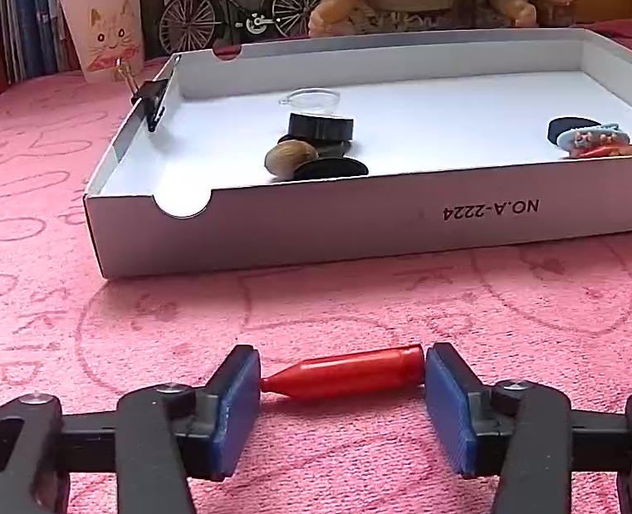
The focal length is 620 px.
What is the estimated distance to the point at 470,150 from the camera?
31.1 centimetres

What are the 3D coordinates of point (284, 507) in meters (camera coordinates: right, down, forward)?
(-0.008, 0.062, 0.144)

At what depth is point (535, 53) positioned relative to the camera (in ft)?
1.365

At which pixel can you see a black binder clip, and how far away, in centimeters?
(151,99), 32.0 centimeters

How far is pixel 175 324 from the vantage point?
20.9 centimetres

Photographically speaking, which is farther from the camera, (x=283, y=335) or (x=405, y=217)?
(x=405, y=217)

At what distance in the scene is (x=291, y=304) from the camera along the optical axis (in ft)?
0.703

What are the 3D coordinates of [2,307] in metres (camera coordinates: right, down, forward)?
(-0.124, 0.022, 0.223)

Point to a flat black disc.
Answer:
[338,166]

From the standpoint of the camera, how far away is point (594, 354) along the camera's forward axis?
7.02 inches

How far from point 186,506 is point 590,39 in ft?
1.444

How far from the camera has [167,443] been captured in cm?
8.6

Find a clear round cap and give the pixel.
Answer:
(308, 99)

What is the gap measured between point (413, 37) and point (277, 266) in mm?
250

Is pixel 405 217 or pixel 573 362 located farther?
pixel 405 217

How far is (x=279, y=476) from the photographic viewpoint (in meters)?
0.153

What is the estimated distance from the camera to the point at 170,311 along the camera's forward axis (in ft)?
0.706

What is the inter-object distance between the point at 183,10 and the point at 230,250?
396 mm

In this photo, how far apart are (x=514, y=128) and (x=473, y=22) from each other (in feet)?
0.560

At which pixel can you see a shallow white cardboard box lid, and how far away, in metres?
[433,213], 0.222 metres

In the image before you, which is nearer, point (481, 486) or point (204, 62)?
point (481, 486)
